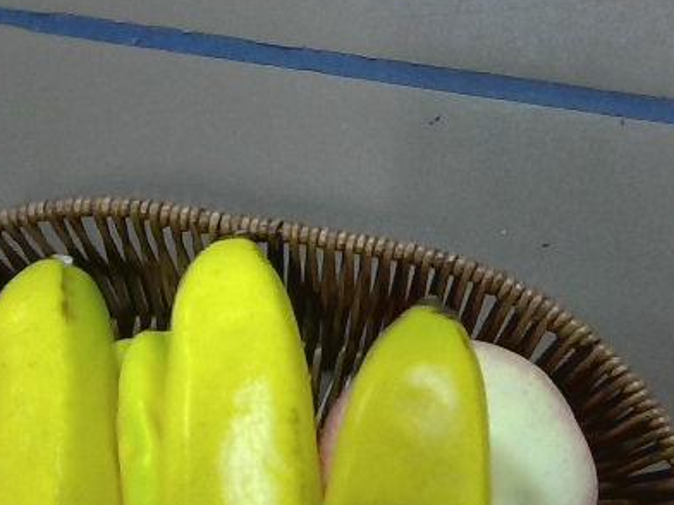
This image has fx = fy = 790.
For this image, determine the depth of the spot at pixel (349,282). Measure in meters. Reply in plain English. The spot at pixel (349,282) sits 0.263 m from the camera.
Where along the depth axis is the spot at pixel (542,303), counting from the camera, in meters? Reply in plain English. The range from the camera to the spot at pixel (542,303) is 0.243 m.
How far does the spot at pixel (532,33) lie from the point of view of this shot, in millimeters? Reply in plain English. Along the camera's viewing axis, the spot at pixel (532,33) is 311 mm out.
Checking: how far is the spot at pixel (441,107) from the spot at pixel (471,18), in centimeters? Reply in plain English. The distance of the spot at pixel (441,107) from the spot at pixel (471,18) is about 4.0 cm.
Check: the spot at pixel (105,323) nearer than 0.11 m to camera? No
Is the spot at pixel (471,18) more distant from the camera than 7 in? Yes
